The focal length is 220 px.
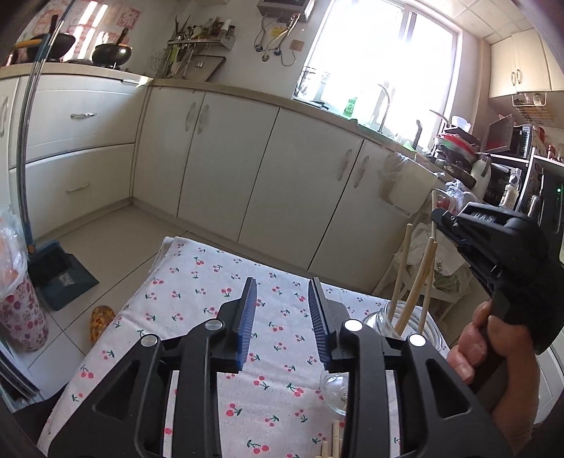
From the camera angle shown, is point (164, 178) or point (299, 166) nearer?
point (299, 166)

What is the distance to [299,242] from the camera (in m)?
1.008

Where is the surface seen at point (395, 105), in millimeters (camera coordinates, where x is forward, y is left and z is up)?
(1207, -821, 878)

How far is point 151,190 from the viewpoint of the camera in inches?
41.66

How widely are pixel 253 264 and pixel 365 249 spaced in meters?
0.740

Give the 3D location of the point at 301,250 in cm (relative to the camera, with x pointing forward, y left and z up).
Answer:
(102.4, -10.0, -10.1)

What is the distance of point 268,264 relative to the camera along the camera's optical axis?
1.092 metres

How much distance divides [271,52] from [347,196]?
1156 millimetres

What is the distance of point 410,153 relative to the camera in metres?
0.752

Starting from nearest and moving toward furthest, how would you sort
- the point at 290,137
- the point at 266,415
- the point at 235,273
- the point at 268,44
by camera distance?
the point at 266,415, the point at 235,273, the point at 290,137, the point at 268,44

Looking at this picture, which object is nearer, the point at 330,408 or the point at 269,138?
the point at 330,408

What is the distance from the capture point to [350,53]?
111.8cm

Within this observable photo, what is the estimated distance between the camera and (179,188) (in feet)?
3.347

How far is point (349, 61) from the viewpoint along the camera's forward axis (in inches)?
45.01

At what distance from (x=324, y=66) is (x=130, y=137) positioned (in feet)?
4.340

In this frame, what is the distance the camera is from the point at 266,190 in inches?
37.26

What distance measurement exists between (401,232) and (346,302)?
0.698m
